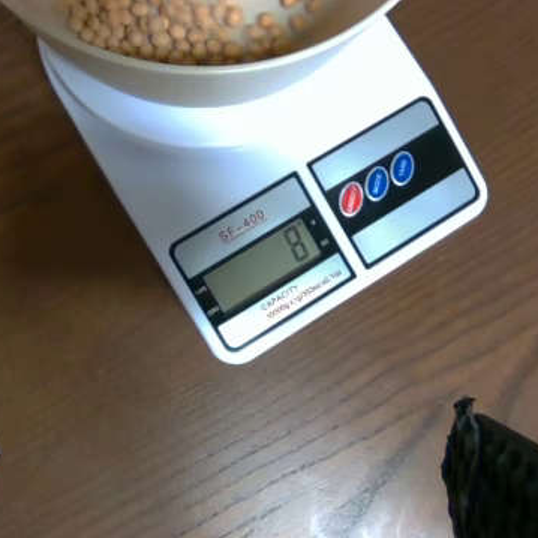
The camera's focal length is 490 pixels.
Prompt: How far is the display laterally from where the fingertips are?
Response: 2.9 centimetres right.

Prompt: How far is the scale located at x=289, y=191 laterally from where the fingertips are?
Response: 3.0 centimetres right.

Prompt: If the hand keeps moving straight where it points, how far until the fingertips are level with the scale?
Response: Approximately 13.9 centimetres.

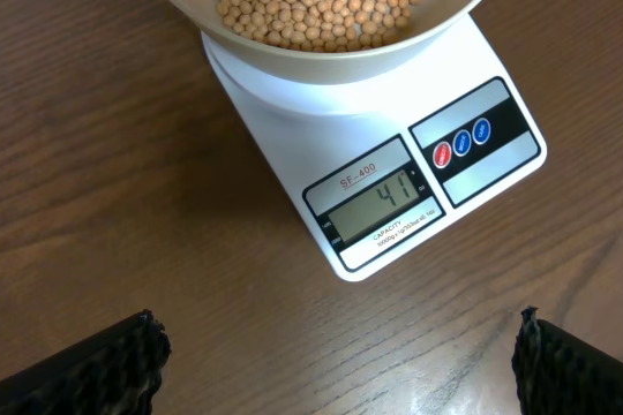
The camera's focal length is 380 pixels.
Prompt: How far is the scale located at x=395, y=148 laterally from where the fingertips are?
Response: 3.0 centimetres right.

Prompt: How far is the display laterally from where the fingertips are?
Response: 2.6 centimetres right.

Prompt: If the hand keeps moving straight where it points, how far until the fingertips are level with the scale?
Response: Approximately 13.9 centimetres.

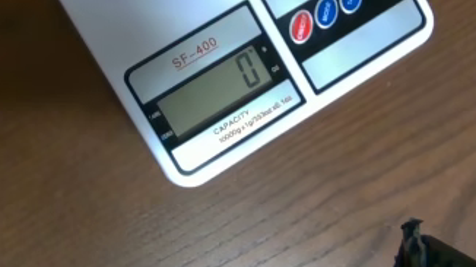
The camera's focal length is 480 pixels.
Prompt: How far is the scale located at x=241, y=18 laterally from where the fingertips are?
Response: 3.0 centimetres right.

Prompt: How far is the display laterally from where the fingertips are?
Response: 2.9 centimetres right.

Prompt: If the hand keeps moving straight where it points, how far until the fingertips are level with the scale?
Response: Approximately 13.9 centimetres.

